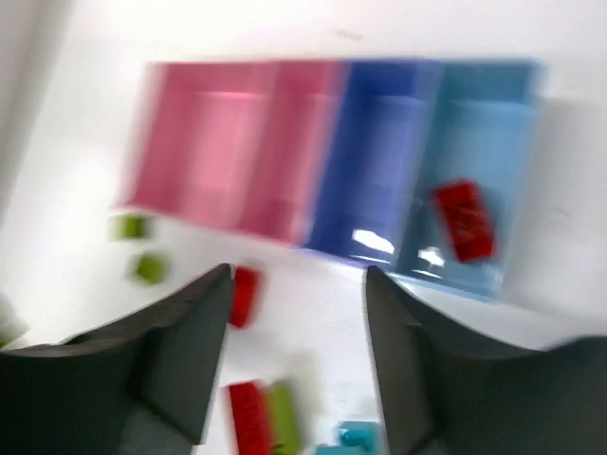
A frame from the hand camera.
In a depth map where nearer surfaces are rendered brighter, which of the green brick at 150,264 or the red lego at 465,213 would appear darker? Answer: The green brick.
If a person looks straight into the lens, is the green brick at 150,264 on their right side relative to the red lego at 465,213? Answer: Yes.
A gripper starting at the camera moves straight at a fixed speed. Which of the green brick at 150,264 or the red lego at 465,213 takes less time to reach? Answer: The red lego.
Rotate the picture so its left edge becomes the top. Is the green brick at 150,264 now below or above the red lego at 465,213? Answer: Above.
